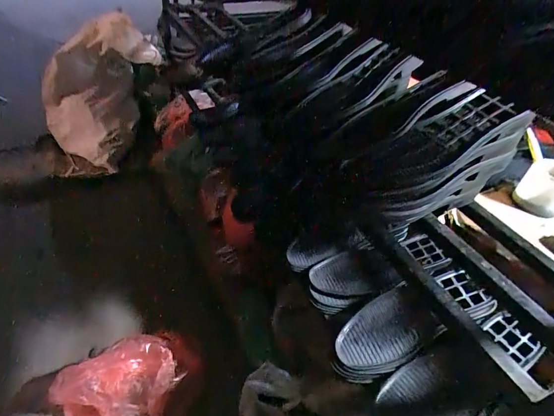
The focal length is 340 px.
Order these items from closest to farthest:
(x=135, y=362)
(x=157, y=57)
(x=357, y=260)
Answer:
(x=357, y=260)
(x=135, y=362)
(x=157, y=57)

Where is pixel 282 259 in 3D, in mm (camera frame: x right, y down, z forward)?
(9, 113, 751)

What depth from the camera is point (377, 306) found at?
58.4cm

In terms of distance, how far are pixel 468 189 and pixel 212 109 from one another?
2.379 ft

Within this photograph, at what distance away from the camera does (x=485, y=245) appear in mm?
640

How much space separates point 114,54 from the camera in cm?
111.8

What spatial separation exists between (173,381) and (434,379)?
21.11 inches

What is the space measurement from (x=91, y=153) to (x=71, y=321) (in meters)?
0.674

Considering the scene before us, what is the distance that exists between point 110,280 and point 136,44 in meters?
0.752

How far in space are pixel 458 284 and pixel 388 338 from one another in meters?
0.151

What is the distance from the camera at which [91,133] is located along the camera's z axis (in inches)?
46.68

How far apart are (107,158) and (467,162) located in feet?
3.910

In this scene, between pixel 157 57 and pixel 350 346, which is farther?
pixel 157 57

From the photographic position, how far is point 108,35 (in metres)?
1.013

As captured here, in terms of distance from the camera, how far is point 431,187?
0.474 m

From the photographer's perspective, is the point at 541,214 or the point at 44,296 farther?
the point at 44,296

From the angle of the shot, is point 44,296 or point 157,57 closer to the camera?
point 44,296

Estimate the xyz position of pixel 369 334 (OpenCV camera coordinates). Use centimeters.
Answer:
(14.8, 20.5, 56.7)

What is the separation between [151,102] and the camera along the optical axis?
123.6 centimetres

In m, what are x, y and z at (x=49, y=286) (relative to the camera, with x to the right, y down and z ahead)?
(-0.569, 0.196, 0.797)

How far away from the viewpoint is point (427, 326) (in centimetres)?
55.9

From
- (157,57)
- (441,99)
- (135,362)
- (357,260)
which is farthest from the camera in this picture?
(157,57)

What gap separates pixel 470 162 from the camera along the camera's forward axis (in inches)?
18.82
